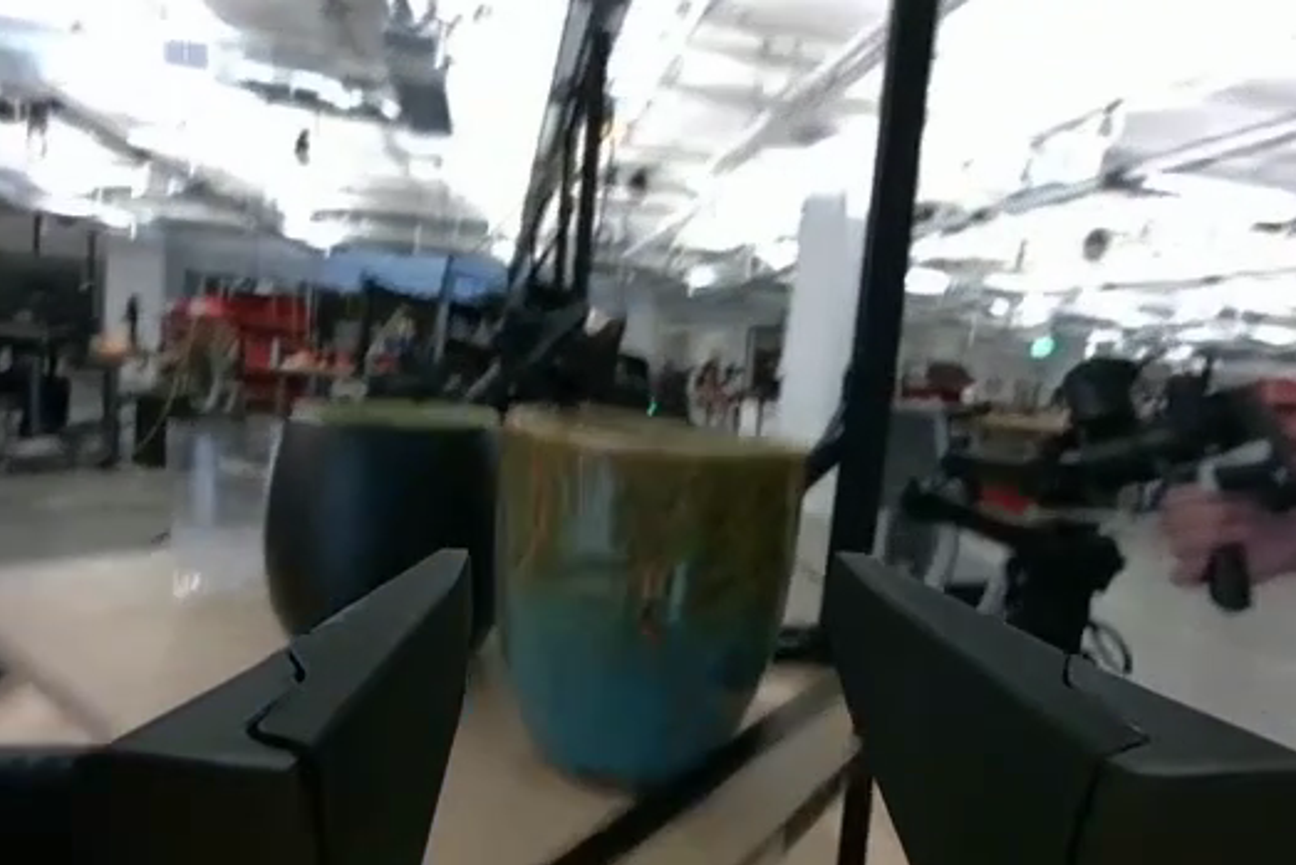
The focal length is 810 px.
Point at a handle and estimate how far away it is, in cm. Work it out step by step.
Pixel: (1227, 578)
Edges: (1222, 546), (1233, 612)
Apparent span = √((1233 - 1222)² + (612 - 546)²) = 67 px
Physical span ≈ 5.1 cm
Distance = focal length × physical span / apparent span = 810 × 5.1 / 67 = 61.7 cm
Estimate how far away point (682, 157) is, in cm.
468.7
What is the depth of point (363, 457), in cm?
29.2
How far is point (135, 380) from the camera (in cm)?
467.3
